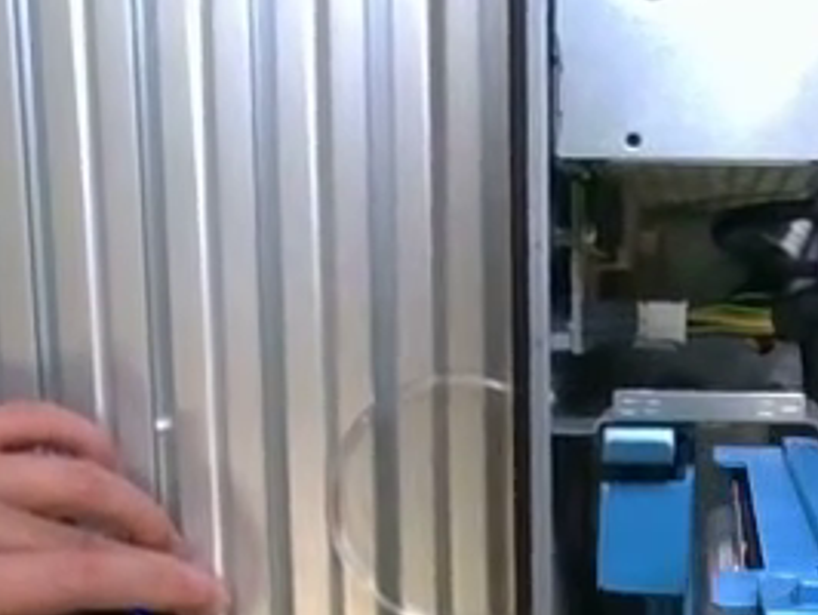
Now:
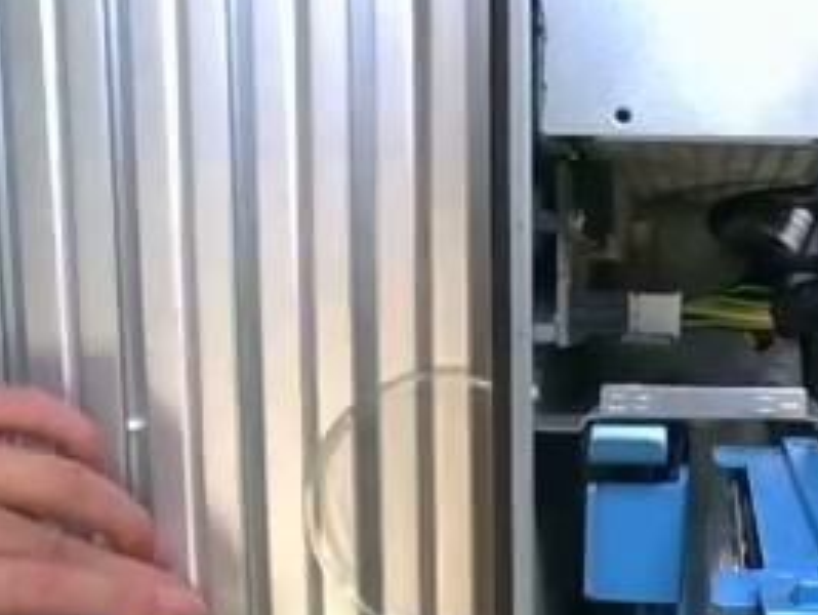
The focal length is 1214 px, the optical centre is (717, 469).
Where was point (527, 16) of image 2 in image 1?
[543, 48]
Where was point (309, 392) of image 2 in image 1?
[330, 397]
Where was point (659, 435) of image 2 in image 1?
[667, 436]
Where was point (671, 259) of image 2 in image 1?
[677, 267]
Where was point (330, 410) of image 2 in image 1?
[349, 413]
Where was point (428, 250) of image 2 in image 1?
[444, 257]
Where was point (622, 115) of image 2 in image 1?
[632, 139]
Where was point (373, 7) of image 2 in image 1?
[390, 24]
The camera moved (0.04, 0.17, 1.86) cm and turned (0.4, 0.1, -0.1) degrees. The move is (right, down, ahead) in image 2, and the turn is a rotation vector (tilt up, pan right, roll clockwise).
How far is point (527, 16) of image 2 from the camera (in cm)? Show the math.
Same point in image 1: (543, 48)
Lens distortion: small
Without the rotation = (543, 48) rotated by (-0.4, -0.1, 0.1) degrees = (542, 57)
Disparity in y = 57 − 16 = 41 px
Pixels from centre = 57 − 469 = -412 px
Depth = (focal length × move down − pixels from centre × move ahead) ÷ disparity = (1214 × 0.17 − (-412) × 1.86) ÷ 41 = (206.38 − (-766.32)) ÷ 41 = 972.7 ÷ 41 = 23.7 cm
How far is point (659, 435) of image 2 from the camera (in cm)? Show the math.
Same point in image 1: (667, 436)
Lens distortion: small
Without the rotation = (667, 436) rotated by (-0.4, -0.1, 0.1) degrees = (665, 444)
Disparity in y = 444 − 435 = 9 px, too small to triangulate
Depth by eye ≈ 26.0 cm
